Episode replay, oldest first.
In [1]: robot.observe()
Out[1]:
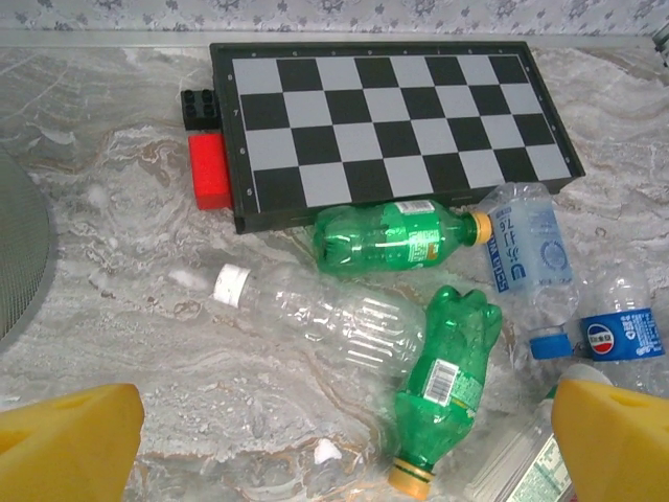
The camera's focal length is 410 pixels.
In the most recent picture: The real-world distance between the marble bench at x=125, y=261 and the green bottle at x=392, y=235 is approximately 22 centimeters.
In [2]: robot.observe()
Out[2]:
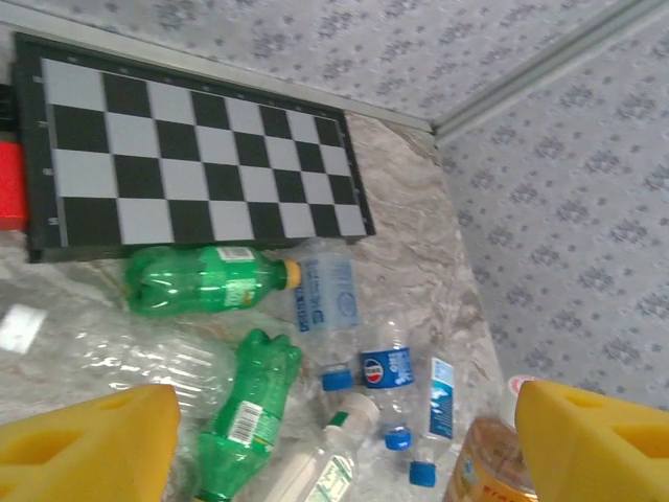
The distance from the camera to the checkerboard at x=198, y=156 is 39 centimeters.
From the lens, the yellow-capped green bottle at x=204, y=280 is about 34 centimeters away.
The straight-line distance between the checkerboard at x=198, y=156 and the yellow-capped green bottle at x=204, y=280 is 13 centimeters.
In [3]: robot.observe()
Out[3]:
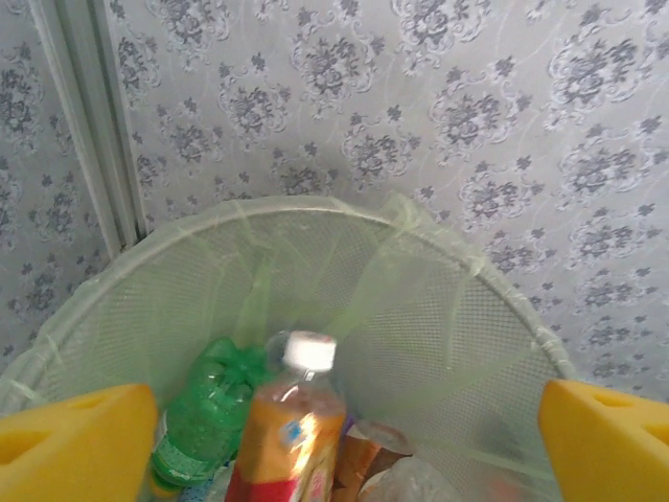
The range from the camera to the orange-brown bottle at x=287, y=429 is 23 centimeters.
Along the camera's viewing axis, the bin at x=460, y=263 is 24 centimeters out.
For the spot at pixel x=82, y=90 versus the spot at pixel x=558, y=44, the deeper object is the spot at pixel x=82, y=90.
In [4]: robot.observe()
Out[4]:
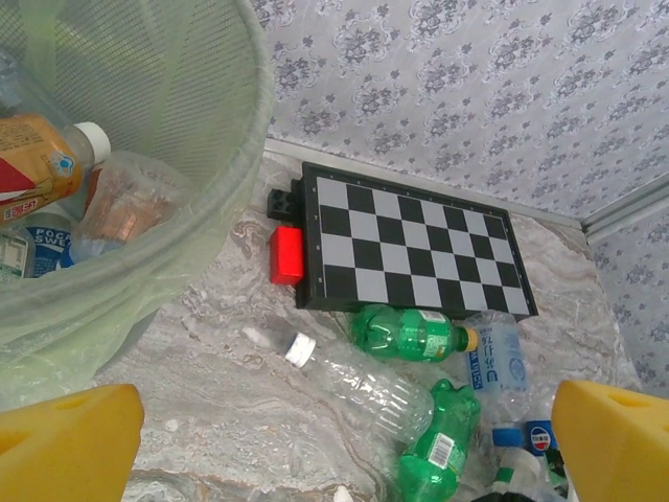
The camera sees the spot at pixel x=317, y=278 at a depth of 45 centimeters.
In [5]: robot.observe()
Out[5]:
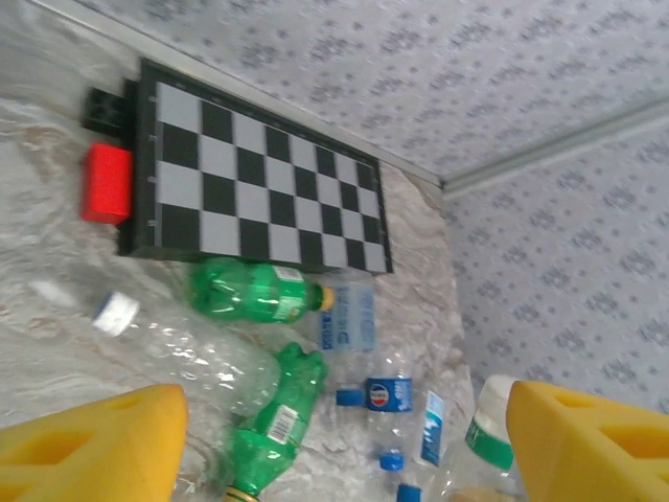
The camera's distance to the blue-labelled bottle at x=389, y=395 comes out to 51 centimeters.
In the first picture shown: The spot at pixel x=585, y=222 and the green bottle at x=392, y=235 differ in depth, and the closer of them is the green bottle at x=392, y=235.
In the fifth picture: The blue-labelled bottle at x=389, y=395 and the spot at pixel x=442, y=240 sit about 39 centimeters from each other.
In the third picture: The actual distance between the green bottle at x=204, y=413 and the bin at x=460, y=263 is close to 19 centimeters.
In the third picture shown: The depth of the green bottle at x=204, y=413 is 27 centimeters.
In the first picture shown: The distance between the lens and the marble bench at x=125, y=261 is 34 centimeters.
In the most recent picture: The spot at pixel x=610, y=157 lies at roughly 72 centimeters from the camera.
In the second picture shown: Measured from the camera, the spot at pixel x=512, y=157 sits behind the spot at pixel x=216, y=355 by 36 centimeters.
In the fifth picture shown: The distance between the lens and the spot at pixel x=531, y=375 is 77 centimeters.
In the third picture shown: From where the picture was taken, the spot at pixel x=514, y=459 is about 24 centimeters away.
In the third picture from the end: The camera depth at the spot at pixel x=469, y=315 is 25 centimeters.
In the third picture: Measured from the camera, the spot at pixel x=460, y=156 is 35 centimeters away.
